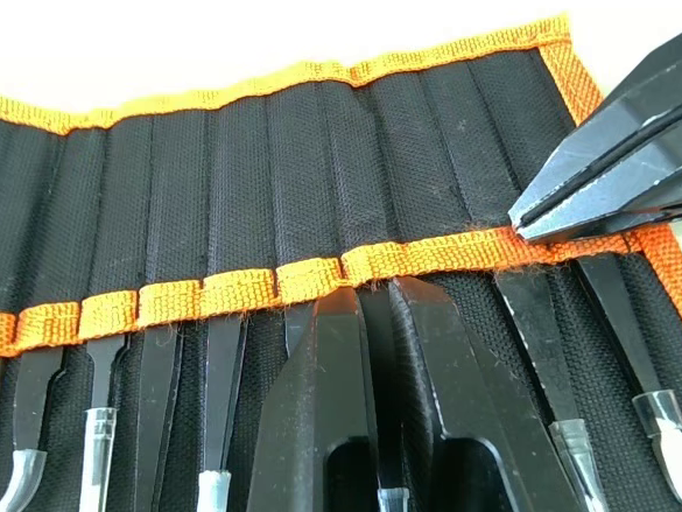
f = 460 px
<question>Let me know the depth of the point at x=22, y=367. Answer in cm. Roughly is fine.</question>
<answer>approx. 10 cm</answer>
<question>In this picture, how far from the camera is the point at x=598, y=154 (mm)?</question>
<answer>approx. 93 mm</answer>
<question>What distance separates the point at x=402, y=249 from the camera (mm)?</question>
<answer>approx. 104 mm</answer>
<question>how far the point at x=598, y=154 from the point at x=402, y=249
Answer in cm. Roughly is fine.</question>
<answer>approx. 4 cm</answer>
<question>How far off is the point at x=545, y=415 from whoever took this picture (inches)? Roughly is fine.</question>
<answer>approx. 4 in</answer>
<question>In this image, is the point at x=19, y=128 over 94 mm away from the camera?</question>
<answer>yes</answer>
